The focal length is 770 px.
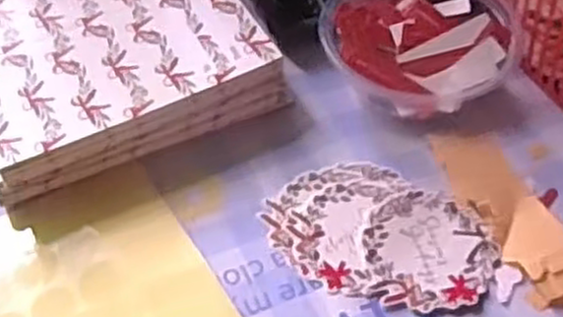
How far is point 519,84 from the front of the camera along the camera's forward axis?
48.1 centimetres

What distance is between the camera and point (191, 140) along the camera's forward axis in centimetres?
46.3

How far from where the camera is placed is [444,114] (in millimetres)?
464

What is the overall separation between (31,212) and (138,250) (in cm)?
7.0

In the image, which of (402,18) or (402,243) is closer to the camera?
(402,243)

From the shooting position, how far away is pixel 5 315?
1.296 feet

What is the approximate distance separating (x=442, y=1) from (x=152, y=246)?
236mm

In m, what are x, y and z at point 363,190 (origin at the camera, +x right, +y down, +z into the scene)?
(0.046, 0.018, 0.437)

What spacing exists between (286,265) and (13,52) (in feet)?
0.690

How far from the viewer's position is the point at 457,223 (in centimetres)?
42.3

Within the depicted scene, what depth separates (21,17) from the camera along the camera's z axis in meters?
0.475

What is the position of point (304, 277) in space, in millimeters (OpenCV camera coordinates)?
(12, 63, 410)

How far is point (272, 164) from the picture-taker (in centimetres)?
45.4

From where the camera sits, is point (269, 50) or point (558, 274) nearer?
point (558, 274)

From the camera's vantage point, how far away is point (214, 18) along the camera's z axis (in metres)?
0.471

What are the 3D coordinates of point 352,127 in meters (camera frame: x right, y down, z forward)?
(0.043, -0.019, 0.466)

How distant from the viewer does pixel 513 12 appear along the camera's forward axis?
1.547 ft

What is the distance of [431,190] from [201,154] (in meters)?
0.135

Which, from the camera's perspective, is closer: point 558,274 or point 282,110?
point 558,274

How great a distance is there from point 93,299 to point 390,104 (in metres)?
0.205

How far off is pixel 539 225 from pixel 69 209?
26.0cm
